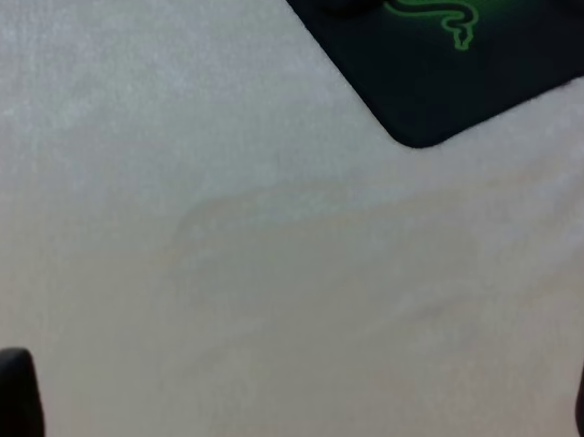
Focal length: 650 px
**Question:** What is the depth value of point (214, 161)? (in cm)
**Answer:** 41.5cm.

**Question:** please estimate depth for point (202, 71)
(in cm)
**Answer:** 45.3cm.

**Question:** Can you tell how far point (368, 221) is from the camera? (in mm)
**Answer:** 392mm.

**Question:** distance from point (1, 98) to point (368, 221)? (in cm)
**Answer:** 25.9cm.

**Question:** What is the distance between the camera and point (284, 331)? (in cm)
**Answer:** 35.7cm.

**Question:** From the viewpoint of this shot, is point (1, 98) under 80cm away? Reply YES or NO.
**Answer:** YES.

